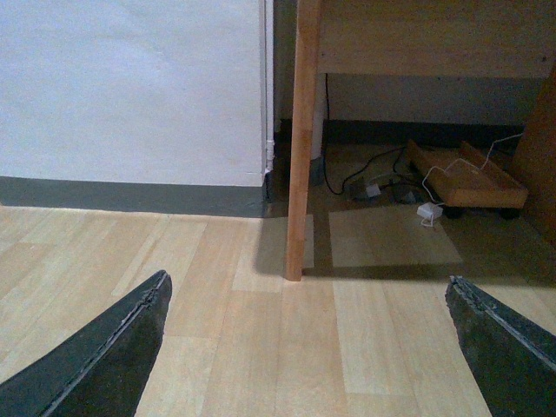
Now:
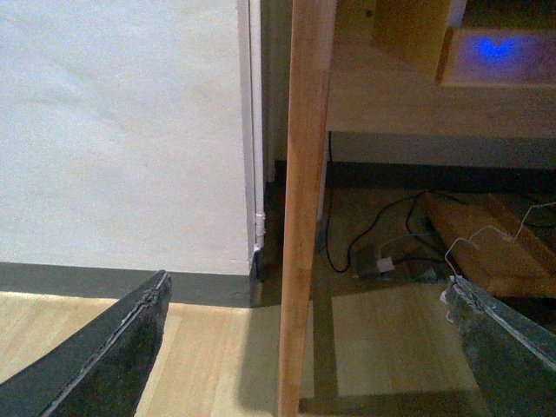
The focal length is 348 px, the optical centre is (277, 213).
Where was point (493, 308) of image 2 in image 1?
on the gripper
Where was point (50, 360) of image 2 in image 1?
on the gripper
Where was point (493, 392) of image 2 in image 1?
on the gripper
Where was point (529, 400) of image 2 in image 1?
on the gripper
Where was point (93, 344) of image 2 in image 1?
on the gripper
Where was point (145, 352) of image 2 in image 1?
on the gripper
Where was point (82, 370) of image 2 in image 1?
on the gripper
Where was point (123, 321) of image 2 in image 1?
on the gripper
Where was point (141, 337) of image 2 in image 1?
on the gripper
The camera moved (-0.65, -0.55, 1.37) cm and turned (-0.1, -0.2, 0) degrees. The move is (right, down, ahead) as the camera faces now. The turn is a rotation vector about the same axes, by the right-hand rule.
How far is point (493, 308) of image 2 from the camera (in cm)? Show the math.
In image 1: it moves with the camera, so can't triangulate
Depth ≈ 8.4 cm
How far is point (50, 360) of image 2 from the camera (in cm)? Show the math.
In image 1: it moves with the camera, so can't triangulate
Depth ≈ 6.6 cm
